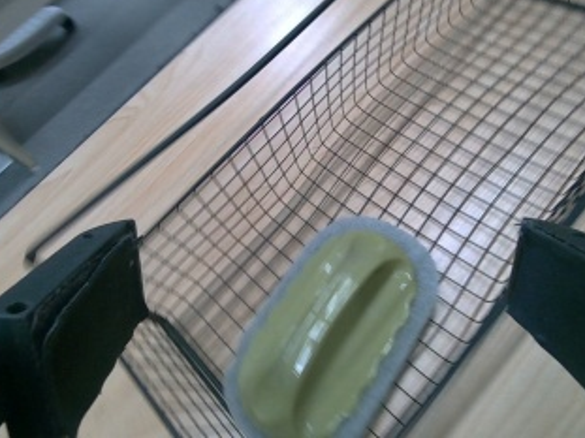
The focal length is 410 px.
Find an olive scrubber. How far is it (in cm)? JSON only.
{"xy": [330, 333], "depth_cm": 19.1}
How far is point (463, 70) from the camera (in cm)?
29.4
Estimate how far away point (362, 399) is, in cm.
19.5
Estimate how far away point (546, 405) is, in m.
0.195
